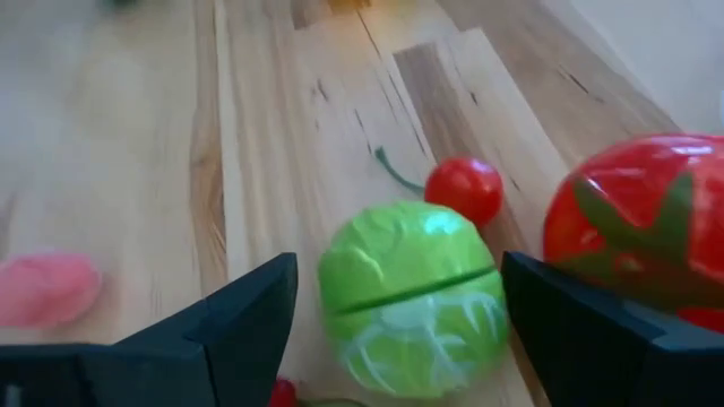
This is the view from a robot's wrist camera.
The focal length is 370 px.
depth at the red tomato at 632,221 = 78 mm
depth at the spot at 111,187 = 166 mm
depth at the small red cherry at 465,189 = 114 mm
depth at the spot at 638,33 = 157 mm
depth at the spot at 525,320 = 92 mm
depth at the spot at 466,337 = 80 mm
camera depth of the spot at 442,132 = 150 mm
